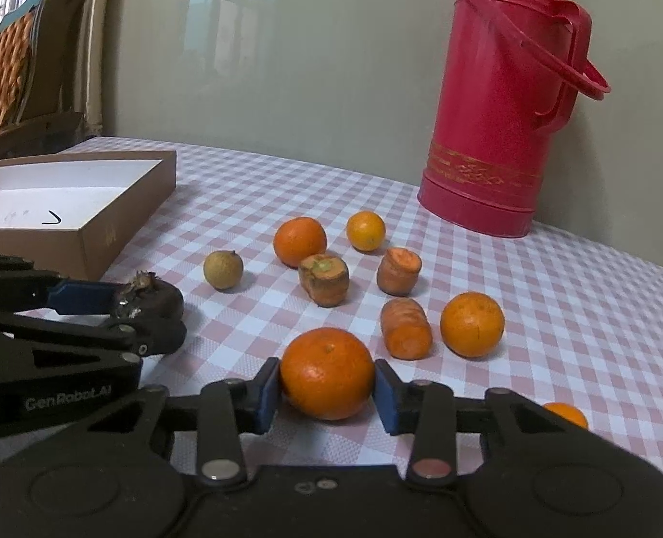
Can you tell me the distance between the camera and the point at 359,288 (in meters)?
0.255

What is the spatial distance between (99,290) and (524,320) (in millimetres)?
285

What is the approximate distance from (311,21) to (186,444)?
0.578 m

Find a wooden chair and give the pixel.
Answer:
(9, 81)

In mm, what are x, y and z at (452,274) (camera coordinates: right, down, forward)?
(101, 4, 289)

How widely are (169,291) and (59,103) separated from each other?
2.485ft

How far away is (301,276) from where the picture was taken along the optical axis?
9.25 inches

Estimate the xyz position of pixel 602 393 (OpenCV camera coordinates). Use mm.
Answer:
(182, 81, 179)

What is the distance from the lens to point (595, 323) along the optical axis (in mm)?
251

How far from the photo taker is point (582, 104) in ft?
1.276

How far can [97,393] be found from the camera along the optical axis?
0.092 meters

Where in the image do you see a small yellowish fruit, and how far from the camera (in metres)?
(223, 270), 0.221 metres

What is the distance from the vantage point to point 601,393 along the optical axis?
17.9 cm

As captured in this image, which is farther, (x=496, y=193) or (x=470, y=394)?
(x=496, y=193)

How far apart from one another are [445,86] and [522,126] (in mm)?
106

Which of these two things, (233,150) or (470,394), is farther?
(233,150)

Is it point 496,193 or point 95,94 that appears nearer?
point 496,193

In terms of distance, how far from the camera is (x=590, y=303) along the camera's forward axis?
0.917 feet

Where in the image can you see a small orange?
(565, 414)

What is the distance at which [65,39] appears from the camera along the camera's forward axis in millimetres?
500
